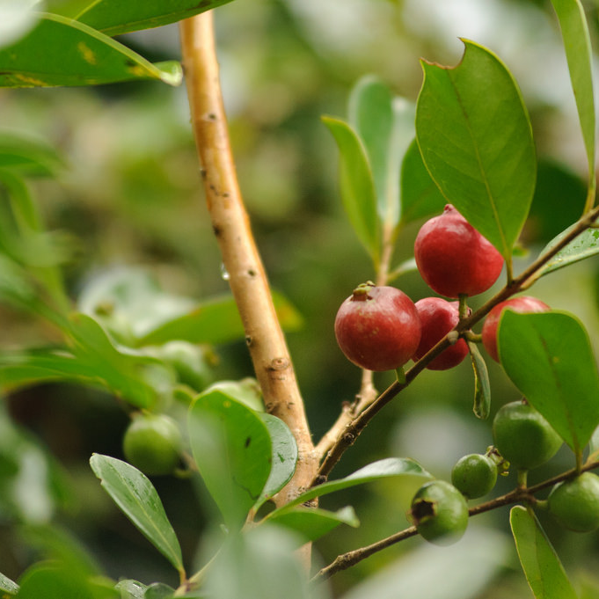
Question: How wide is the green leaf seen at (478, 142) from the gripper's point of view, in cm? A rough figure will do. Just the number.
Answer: 3

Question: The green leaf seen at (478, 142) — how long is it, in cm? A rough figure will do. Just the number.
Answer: 6

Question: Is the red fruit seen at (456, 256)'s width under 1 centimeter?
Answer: No

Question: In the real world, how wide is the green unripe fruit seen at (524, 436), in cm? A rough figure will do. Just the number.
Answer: 2

